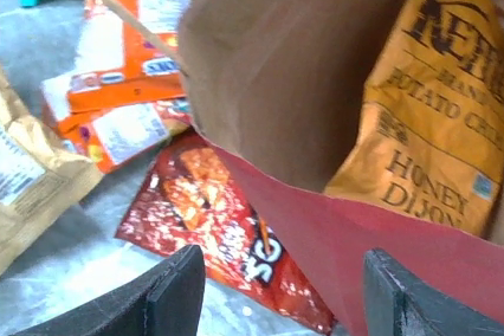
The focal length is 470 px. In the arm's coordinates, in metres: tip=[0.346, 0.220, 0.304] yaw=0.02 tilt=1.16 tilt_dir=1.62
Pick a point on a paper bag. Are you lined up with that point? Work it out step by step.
Paper bag: at (446, 261)
Where the gripper would land if it went straight down: (317, 301)
Gap right in the image ≈ 0.061 m
Gap up in the image ≈ 0.004 m
Image right, in the arm's axes = (cos(yaw), sin(yaw)) = (cos(0.02), sin(0.02)) = (1.000, 0.020)
Image up, in the arm's axes = (-sin(yaw), cos(yaw)) = (-0.020, 1.000)
Move = gap right * image right + gap up * image up = 0.061 * (1.000, 0.020) + 0.004 * (-0.020, 1.000) = (0.061, 0.005) m
Target = tip + move = (0.346, 0.220) + (0.061, 0.005) = (0.407, 0.225) m
Length of the move = sqrt(0.061^2 + 0.005^2) = 0.061 m
Lined up (within 0.02 m)? 0.061 >= 0.02, so no
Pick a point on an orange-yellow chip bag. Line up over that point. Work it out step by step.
Orange-yellow chip bag: at (441, 96)
Where the gripper would land if it went straight down: (317, 301)
Gap right in the image ≈ 0.105 m
Gap up in the image ≈ 0.164 m
Image right, in the arm's axes = (cos(yaw), sin(yaw)) = (cos(0.02), sin(0.02)) = (1.000, 0.020)
Image up, in the arm's axes = (-sin(yaw), cos(yaw)) = (-0.020, 1.000)
Move = gap right * image right + gap up * image up = 0.105 * (1.000, 0.020) + 0.164 * (-0.020, 1.000) = (0.102, 0.166) m
Target = tip + move = (0.346, 0.220) + (0.102, 0.166) = (0.448, 0.386) m
Length of the move = sqrt(0.102^2 + 0.166^2) = 0.195 m
Lined up already (within 0.02 m)? 0.195 >= 0.02, so no
